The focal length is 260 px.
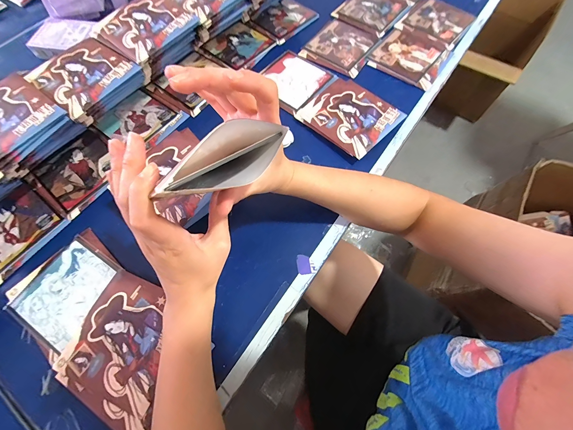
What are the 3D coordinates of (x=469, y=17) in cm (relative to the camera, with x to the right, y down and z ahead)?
(35.9, -38.7, 51.1)

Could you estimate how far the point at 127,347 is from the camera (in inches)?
11.31

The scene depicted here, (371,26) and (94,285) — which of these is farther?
(371,26)

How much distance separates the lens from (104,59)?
381mm

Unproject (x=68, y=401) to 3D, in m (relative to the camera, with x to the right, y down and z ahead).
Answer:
(-0.240, 0.206, 0.288)

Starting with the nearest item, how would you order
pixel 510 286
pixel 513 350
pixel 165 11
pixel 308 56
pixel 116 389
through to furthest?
pixel 513 350 < pixel 510 286 < pixel 116 389 < pixel 165 11 < pixel 308 56

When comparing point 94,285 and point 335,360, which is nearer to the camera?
point 94,285

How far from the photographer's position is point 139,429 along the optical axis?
0.263 metres

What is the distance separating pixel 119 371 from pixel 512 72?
5.222 ft

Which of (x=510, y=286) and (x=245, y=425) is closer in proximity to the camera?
(x=510, y=286)

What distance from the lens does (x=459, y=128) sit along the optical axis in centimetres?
143.4

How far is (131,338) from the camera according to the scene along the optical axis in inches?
11.45

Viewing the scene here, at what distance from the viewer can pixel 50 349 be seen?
29.9 cm

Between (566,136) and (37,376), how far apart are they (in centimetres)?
198.8

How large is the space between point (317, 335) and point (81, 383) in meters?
0.408

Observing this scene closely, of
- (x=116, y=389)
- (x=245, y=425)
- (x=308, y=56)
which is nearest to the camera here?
(x=116, y=389)

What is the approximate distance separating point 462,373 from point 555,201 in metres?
0.778

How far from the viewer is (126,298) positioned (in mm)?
310

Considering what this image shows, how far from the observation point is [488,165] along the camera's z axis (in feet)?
4.053

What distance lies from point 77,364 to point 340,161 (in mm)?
414

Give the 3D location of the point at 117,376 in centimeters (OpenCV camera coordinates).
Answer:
(-17.9, 17.2, 27.7)

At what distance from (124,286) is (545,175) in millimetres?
953

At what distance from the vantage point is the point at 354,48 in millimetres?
491
